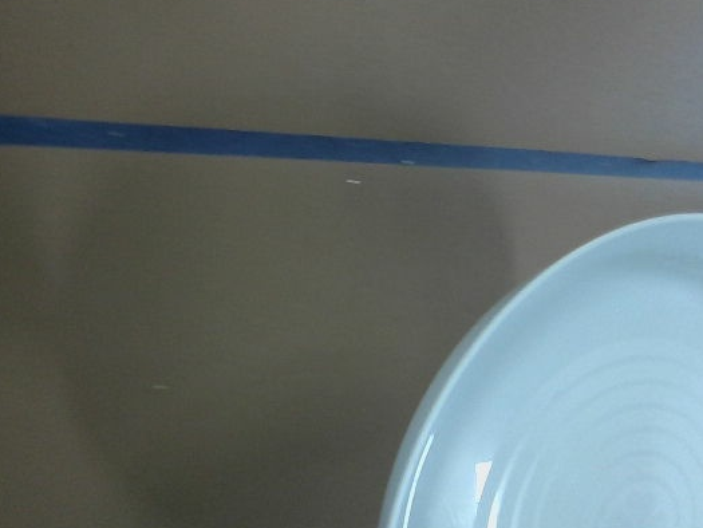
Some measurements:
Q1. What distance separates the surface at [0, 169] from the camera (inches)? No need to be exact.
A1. 8 inches

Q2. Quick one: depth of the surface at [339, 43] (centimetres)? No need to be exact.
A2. 24 centimetres

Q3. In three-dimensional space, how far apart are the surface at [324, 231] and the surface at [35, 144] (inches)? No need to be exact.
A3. 4 inches

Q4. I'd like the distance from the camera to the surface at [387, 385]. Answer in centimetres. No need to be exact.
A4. 26 centimetres

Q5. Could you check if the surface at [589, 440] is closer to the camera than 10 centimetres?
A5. no

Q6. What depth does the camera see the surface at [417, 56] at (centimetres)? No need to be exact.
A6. 26 centimetres

